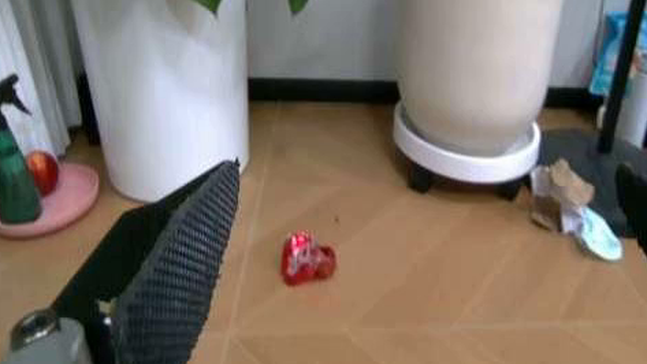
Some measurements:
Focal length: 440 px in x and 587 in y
### Please tell me how long the red wrapper is.
4.3 inches.

